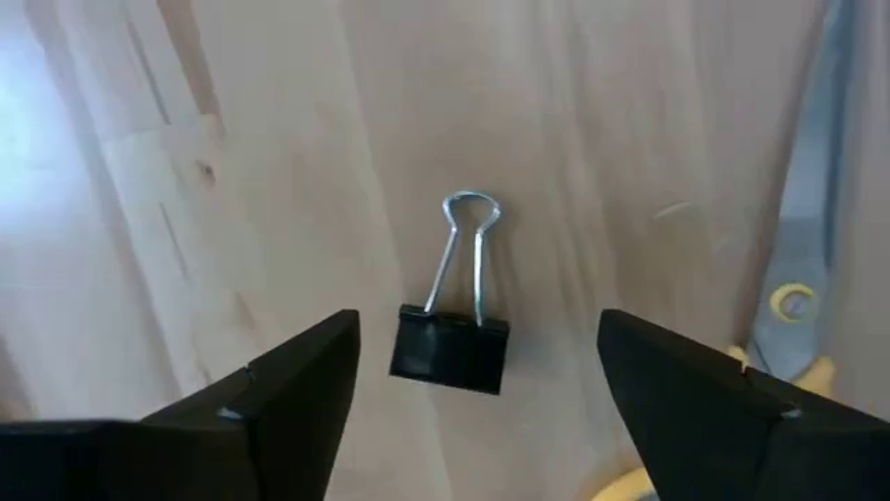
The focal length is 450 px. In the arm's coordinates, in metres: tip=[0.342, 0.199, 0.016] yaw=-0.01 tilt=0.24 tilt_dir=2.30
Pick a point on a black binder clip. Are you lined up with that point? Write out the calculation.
Black binder clip: at (449, 352)
Spot straight below the gripper: (496, 302)
Offset right in the picture ≈ -0.013 m
Offset up in the picture ≈ -0.014 m
Picture right, in the arm's axes = (cos(yaw), sin(yaw)) = (cos(-0.01), sin(-0.01)) = (1.000, -0.010)
Picture up, in the arm's axes = (-sin(yaw), cos(yaw)) = (0.010, 1.000)
Move = offset right × picture right + offset up × picture up = -0.013 × (1.000, -0.010) + (-0.014) × (0.010, 1.000) = (-0.013, -0.014) m
Goal = tip + move = (0.342, 0.199) + (-0.013, -0.014) = (0.329, 0.185) m
Length of the move = √((-0.013)² + (-0.014)²) = 0.019 m
Lined up (within 0.02 m)? 0.019 < 0.02, so yes
